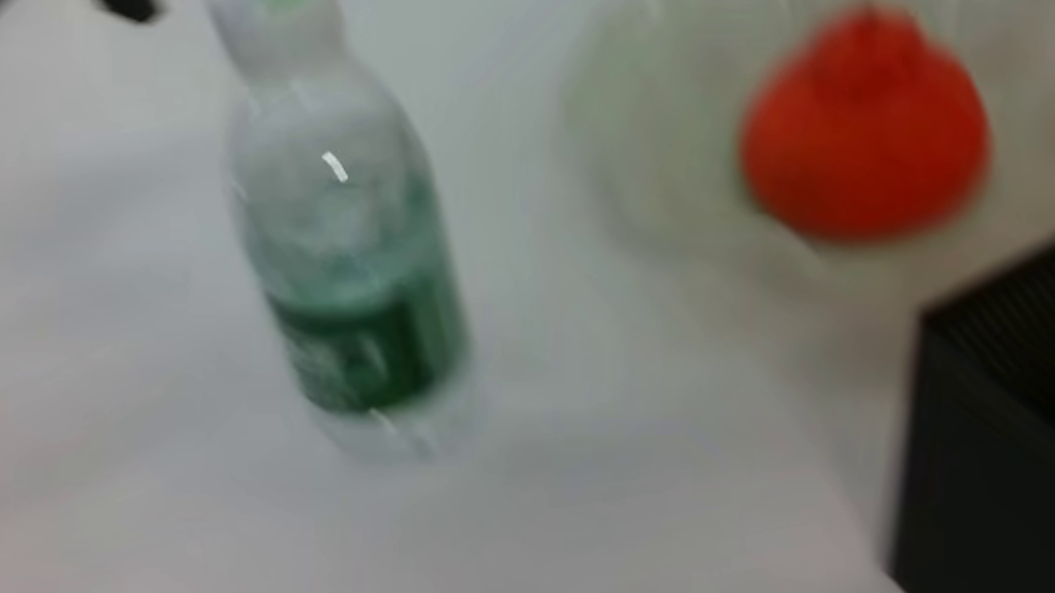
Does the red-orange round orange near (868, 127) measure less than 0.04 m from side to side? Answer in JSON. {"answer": false}
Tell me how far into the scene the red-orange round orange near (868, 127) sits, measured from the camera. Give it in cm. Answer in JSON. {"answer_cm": 40.5}
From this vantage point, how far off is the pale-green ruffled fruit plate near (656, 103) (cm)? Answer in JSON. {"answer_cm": 50.2}
